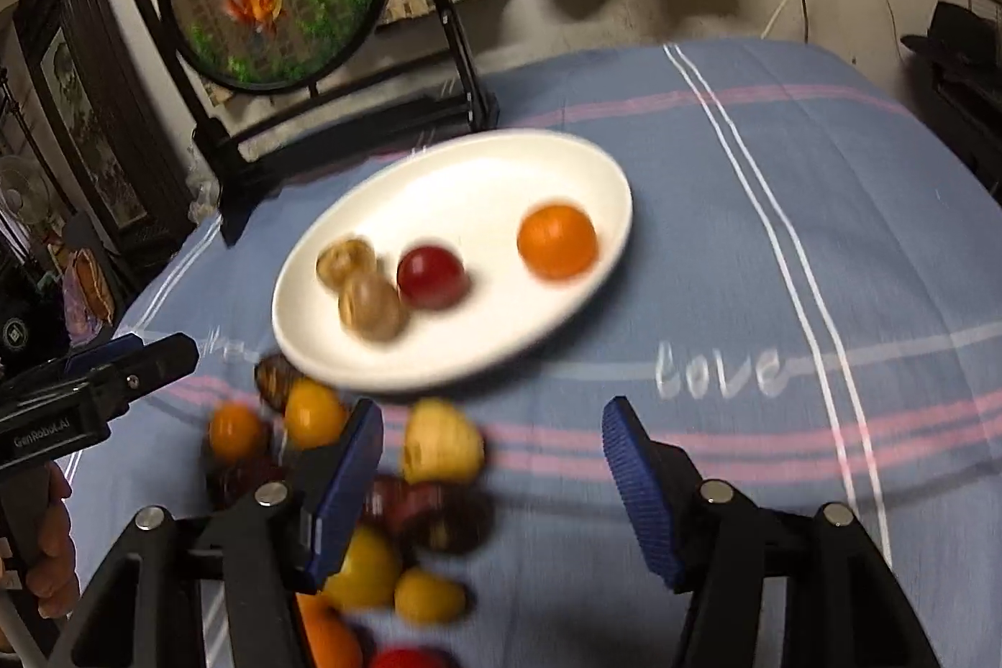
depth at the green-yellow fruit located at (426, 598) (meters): 0.139
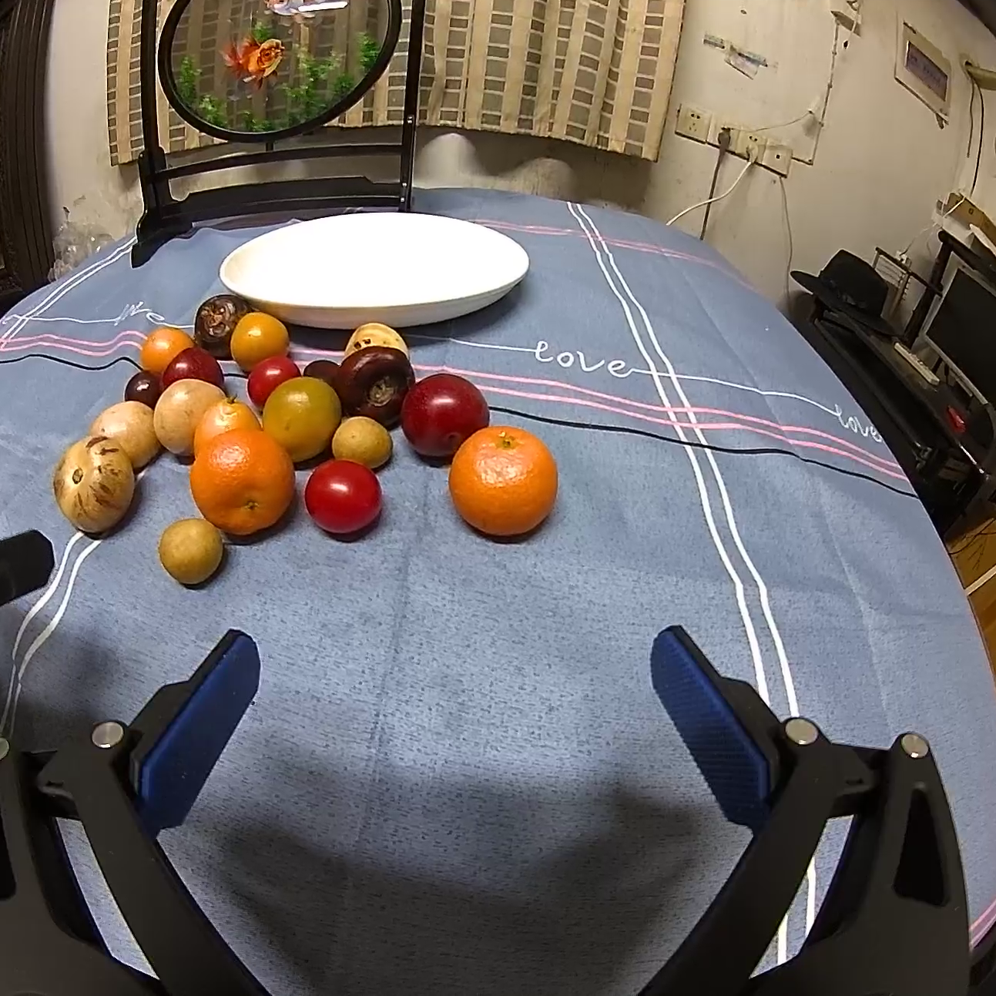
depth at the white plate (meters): 0.379
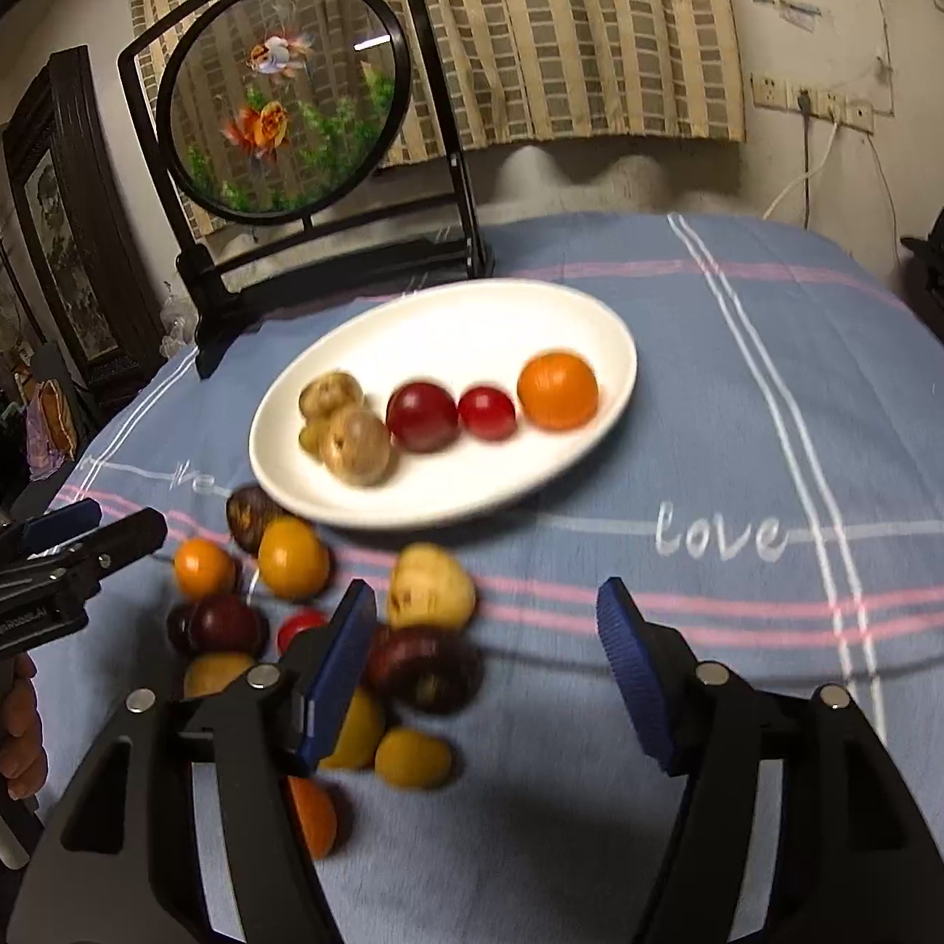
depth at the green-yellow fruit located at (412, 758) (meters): 0.133
